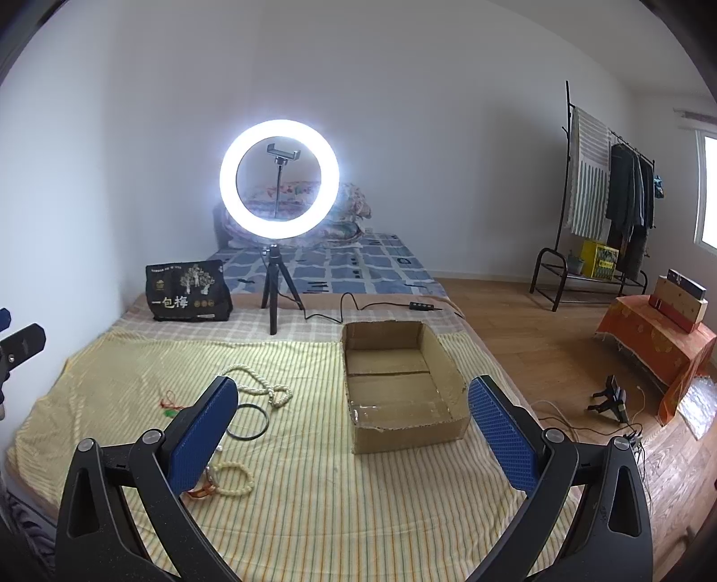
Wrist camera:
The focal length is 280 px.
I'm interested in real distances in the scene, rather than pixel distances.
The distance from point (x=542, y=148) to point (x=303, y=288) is 6.8 feet.
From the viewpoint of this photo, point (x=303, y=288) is 2.9 feet away.
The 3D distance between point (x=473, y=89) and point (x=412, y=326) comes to 6.1 feet.
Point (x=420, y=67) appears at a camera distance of 4.4 feet.
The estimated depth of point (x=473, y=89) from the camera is 4.5 feet.
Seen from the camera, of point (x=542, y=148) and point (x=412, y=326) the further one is point (x=542, y=148).
